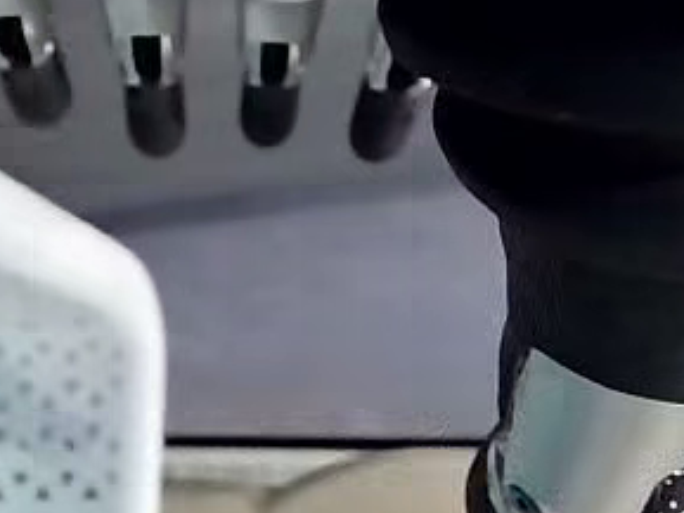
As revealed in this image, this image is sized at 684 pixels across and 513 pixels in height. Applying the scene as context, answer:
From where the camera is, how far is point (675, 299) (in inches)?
3.47

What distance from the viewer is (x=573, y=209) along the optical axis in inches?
3.11

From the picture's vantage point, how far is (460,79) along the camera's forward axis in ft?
0.229

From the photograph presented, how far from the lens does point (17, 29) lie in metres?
0.131

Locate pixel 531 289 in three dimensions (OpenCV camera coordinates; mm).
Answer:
(24, 5, 100)

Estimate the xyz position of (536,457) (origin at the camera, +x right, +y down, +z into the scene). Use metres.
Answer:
(0.030, 0.032, 0.118)

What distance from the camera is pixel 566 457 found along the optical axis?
0.377 feet

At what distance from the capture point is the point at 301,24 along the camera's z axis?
15.3cm

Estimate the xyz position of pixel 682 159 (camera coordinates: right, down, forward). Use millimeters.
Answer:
(29, -8, 70)

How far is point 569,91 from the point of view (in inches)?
2.49

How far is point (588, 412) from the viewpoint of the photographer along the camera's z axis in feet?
0.359

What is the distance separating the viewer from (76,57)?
0.225m
